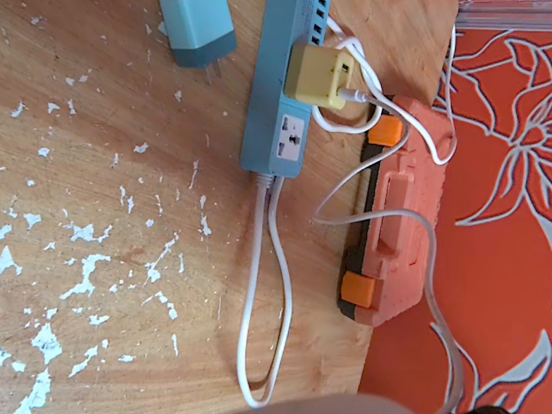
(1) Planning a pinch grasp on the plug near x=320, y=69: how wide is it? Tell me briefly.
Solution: 1.9 in, roughly.
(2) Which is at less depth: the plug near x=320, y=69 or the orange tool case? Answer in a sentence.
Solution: The plug is closer.
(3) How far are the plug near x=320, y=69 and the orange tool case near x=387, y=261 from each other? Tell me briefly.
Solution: Best guess: 11.5 in.
